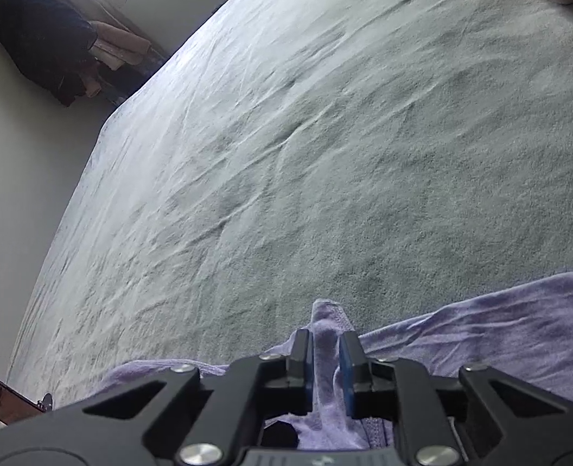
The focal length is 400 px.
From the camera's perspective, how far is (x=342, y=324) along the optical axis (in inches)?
8.63

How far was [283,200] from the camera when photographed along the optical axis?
1.115 feet

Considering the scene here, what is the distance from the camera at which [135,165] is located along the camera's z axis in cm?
87.1

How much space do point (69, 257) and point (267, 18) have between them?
30.80 inches

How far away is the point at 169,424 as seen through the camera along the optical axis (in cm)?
7.3

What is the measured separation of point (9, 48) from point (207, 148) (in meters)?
2.61

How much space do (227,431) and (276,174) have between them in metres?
0.32

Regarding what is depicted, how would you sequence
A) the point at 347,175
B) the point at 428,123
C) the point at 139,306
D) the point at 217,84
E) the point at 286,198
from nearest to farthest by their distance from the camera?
the point at 428,123
the point at 347,175
the point at 286,198
the point at 139,306
the point at 217,84

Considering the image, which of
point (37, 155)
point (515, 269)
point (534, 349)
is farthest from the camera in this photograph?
point (37, 155)

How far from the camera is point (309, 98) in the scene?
15.77 inches

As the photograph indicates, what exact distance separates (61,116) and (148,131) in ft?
6.12

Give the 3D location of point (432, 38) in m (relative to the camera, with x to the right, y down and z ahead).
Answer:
(0.120, -0.165, 0.297)

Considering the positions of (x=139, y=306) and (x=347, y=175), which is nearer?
(x=347, y=175)

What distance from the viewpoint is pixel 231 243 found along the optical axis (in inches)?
14.29

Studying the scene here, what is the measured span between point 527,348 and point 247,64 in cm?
62.2

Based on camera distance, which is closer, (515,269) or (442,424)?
(442,424)

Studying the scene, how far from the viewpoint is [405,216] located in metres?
0.23

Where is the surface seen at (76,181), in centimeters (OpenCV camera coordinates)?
(-132.0, -32.6, 227.3)

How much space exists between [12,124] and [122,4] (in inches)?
42.30

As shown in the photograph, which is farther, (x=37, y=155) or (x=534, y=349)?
(x=37, y=155)

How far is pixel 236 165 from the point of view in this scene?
443 millimetres

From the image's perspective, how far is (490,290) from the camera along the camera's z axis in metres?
0.17

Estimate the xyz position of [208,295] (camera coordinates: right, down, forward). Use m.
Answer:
(-0.069, 0.054, 0.347)
